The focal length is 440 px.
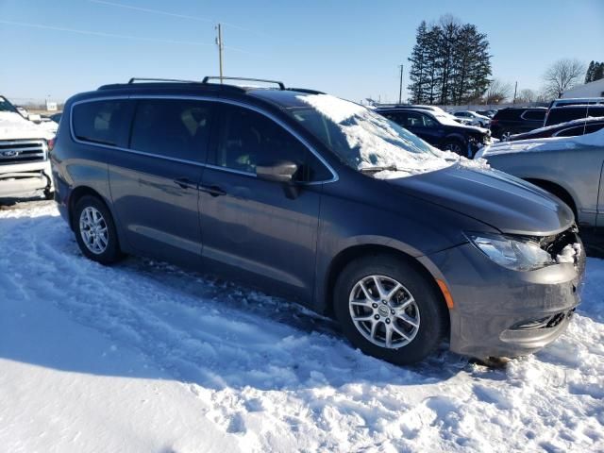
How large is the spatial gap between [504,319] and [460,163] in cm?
160

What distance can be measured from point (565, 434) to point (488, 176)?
1.91m

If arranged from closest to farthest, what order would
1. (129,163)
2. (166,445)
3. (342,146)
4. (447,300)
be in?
(166,445) < (447,300) < (342,146) < (129,163)

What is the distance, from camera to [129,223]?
4.16 metres

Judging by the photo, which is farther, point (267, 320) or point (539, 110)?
point (539, 110)

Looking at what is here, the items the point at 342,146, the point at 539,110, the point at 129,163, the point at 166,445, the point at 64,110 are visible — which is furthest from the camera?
the point at 539,110

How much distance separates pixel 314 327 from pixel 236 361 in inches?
29.3

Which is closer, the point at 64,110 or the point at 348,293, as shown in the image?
the point at 348,293

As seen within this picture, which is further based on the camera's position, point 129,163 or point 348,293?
point 129,163

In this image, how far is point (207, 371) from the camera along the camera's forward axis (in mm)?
2771

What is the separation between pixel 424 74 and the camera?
67312 mm

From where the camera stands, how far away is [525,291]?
2551mm

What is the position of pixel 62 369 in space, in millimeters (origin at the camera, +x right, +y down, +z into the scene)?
(-1480, 885, 2748)

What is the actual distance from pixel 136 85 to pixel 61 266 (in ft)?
6.35

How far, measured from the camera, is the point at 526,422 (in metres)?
2.41

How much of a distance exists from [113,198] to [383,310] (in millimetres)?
2813

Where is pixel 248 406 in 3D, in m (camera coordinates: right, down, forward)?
(-0.30, 1.01, 2.49)

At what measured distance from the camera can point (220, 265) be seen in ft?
11.7

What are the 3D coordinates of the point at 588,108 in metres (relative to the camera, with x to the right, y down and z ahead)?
(7.93, -3.28, 12.30)

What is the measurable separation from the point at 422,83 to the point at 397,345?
234 ft

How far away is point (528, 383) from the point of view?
2732 mm

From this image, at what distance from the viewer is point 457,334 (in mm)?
2686

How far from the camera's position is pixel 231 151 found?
3455mm
